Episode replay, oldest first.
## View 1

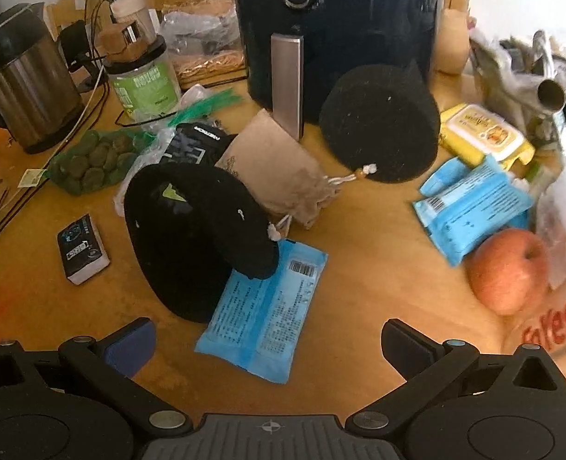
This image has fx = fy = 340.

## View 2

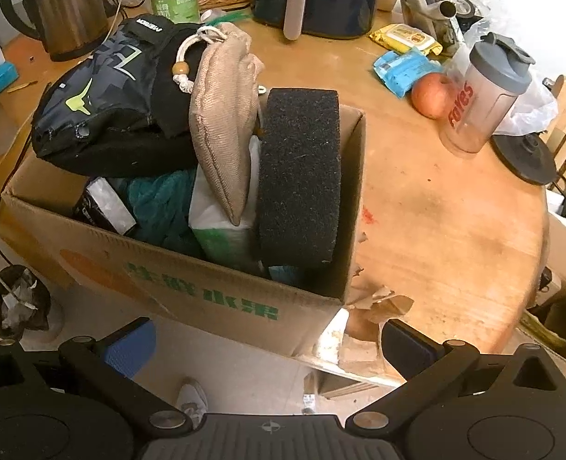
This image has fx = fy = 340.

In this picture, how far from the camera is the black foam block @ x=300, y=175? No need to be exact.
0.18m
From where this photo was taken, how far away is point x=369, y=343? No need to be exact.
0.30m
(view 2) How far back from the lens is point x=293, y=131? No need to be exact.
0.18m
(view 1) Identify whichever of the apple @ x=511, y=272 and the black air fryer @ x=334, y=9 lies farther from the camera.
the black air fryer
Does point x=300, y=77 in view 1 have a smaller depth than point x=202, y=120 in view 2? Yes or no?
no
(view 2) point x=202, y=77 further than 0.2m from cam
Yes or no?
no
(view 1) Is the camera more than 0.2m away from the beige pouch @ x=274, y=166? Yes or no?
yes
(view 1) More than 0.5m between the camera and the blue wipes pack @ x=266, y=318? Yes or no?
no
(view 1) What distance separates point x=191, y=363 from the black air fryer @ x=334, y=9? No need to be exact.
0.36m
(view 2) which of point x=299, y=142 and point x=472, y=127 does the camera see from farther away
point x=472, y=127
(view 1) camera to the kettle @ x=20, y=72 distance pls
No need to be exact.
0.39m
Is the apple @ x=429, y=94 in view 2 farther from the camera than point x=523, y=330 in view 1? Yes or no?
yes
